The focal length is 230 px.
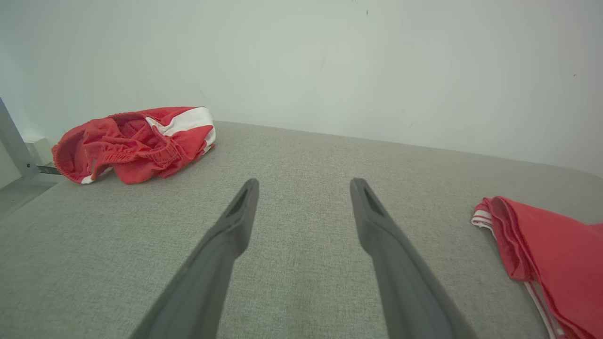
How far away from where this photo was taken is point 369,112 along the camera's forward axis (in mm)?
625

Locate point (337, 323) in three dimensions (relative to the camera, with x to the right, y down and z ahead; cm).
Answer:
(2.8, 11.2, 17.5)

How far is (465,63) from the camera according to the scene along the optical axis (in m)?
0.548

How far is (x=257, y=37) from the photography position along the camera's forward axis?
55.0cm

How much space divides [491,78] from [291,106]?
20.39 inches

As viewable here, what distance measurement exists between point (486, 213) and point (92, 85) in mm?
949

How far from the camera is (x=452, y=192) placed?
0.319 meters

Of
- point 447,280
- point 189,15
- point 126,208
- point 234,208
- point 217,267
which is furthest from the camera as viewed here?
point 189,15

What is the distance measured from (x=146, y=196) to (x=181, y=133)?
0.100 meters

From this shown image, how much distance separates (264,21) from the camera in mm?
533

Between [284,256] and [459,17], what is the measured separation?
0.650 metres

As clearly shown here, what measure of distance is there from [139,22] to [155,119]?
43.4 cm

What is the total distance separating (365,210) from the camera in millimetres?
87

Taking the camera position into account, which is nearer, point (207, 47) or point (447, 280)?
point (447, 280)

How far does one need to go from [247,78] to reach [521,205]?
602 mm

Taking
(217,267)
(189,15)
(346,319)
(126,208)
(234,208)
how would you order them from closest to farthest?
1. (217,267)
2. (234,208)
3. (346,319)
4. (126,208)
5. (189,15)

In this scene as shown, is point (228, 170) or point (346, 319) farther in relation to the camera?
point (228, 170)

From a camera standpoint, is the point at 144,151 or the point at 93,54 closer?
the point at 144,151

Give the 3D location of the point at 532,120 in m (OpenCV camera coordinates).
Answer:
(0.640, -0.166, 0.602)

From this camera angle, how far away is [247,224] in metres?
0.090

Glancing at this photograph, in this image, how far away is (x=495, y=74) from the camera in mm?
553

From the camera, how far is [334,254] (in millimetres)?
221

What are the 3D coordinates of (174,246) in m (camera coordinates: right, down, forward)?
(-0.120, 0.063, 0.214)
